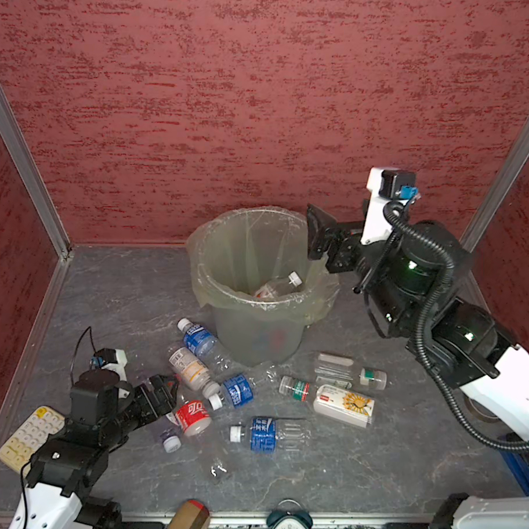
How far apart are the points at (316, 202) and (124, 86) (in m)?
0.547
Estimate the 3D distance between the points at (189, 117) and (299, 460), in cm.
78.3
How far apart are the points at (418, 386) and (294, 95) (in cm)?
70.8
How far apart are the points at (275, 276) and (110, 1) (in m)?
0.657
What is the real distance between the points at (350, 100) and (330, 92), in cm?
5.1
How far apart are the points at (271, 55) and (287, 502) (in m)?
0.873
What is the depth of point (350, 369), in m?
0.969
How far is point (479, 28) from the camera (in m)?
0.810
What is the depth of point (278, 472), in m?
0.844
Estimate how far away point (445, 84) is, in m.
0.891
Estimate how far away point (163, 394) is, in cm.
71.4
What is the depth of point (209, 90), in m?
0.903
